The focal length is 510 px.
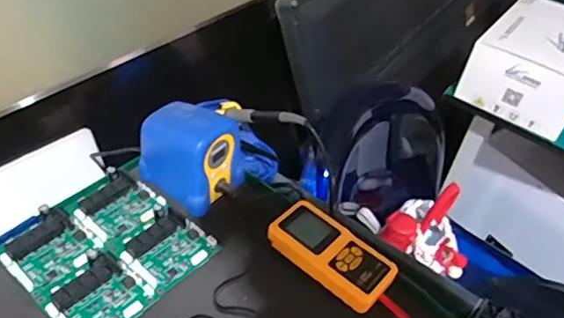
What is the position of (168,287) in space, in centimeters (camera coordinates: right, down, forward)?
(-12.5, 14.1, 54.6)

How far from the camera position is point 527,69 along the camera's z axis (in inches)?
35.60

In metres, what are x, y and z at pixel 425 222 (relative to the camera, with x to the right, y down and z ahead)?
(0.287, 0.128, 1.027)

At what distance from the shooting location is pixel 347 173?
1.106 m

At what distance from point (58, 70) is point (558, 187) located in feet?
4.541

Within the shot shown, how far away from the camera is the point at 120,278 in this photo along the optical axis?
0.541 metres

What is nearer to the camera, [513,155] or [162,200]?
[162,200]

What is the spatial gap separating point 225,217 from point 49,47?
117.5 centimetres

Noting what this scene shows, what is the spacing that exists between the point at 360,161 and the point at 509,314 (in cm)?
40.1

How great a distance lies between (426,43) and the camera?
1.697m

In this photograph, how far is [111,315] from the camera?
0.510m

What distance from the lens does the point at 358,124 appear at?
1.055m

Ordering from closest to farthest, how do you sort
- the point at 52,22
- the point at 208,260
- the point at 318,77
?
the point at 208,260 < the point at 318,77 < the point at 52,22

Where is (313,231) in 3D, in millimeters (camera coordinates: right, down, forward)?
(36, 83, 582)

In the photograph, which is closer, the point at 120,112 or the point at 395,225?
the point at 395,225

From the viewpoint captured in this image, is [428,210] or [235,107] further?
[428,210]

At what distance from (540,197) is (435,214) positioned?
1.068 ft

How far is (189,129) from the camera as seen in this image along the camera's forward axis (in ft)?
1.922

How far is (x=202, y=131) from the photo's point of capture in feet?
1.912

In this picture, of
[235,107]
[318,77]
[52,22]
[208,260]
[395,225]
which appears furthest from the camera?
[52,22]

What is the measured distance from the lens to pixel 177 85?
1.602 metres

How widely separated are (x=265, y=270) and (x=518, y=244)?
930 millimetres

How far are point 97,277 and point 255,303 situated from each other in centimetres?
17.2
